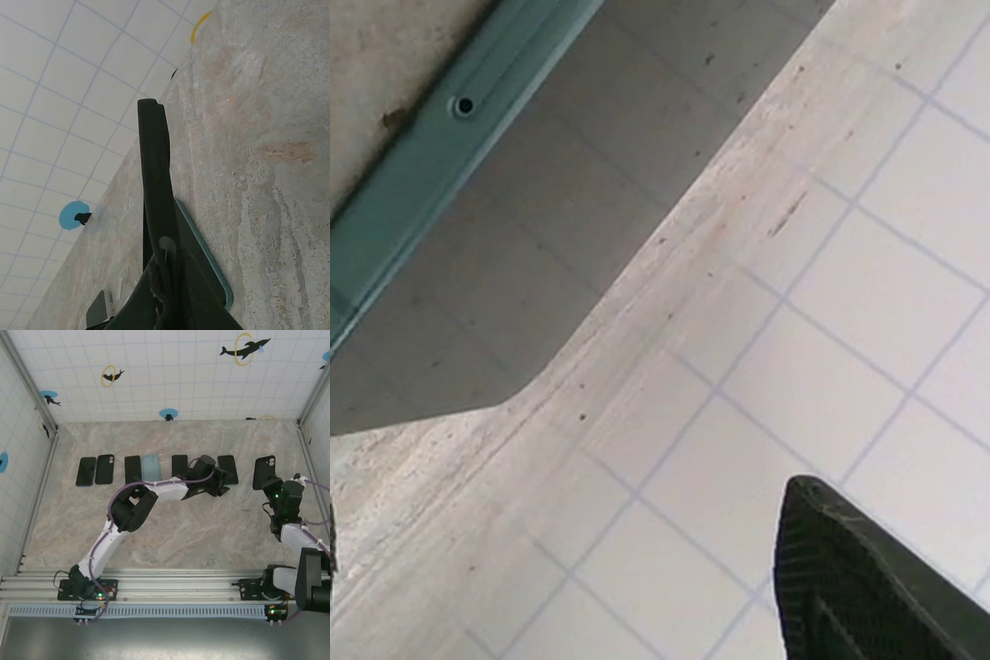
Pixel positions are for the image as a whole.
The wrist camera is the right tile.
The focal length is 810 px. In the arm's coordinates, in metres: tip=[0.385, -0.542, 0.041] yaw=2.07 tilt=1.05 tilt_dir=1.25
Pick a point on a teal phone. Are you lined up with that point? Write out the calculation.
Teal phone: at (508, 138)
Spot straight below the gripper: (430, 410)
Gap right in the picture: about 0.019 m
Gap up in the picture: about 0.041 m
Picture right, in the arm's axes = (cos(yaw), sin(yaw)) = (cos(2.07), sin(2.07)) = (-0.479, 0.878)
Picture up, in the arm's axes = (-sin(yaw), cos(yaw)) = (-0.878, -0.479)
Move = gap right * picture right + gap up * picture up = 0.019 * (-0.479, 0.878) + 0.041 * (-0.878, -0.479) = (-0.045, -0.003) m
New position = tip + move = (0.385, -0.542) + (-0.045, -0.003) = (0.340, -0.545) m
Length of the move = sqrt((-0.045)^2 + (-0.003)^2) = 0.045 m
Lined up (within 0.02 m)? 0.045 >= 0.02, so no
